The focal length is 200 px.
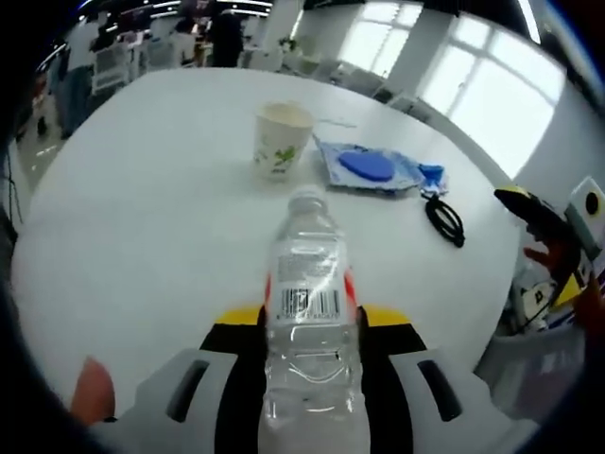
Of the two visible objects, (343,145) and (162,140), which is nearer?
(162,140)

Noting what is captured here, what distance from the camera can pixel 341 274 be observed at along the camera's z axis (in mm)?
104

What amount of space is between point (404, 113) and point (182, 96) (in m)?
1.516

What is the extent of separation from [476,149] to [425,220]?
224.0cm

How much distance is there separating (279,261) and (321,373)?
0.211ft

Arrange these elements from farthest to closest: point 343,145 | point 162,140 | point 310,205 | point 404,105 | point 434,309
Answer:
point 404,105
point 343,145
point 162,140
point 434,309
point 310,205

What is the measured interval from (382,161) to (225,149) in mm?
271

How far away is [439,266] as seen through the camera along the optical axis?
0.243 metres

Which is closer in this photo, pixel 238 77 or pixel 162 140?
pixel 162 140

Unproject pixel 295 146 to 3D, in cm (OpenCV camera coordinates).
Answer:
(-1.7, -8.1, 20.7)

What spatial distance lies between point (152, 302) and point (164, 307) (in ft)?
0.040

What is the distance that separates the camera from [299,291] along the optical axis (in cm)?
9.3

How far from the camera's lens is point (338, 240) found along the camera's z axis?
0.118m

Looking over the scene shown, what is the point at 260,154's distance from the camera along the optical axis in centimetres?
21.6

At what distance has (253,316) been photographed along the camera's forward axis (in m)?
0.090

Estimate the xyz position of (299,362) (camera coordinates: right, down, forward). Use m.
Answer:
(-0.005, 0.067, 0.078)

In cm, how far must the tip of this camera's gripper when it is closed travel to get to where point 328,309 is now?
3.8

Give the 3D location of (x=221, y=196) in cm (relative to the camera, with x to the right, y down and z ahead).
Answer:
(-9.6, -2.7, 20.0)

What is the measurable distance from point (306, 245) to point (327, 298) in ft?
0.109

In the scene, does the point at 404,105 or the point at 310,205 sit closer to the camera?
the point at 310,205

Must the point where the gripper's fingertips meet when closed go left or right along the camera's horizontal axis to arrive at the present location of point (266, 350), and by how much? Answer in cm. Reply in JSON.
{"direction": "left", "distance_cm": 1.9}

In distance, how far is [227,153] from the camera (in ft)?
0.817

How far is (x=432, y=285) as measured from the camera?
0.216m

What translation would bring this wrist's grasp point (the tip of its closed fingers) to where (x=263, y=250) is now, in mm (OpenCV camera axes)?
(-40, -24, 53)

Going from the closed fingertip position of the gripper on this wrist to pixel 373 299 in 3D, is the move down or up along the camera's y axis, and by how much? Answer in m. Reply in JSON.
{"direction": "down", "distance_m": 0.026}

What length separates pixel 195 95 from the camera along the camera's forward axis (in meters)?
0.365

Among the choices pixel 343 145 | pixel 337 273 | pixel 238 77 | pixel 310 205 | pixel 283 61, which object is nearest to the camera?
pixel 337 273
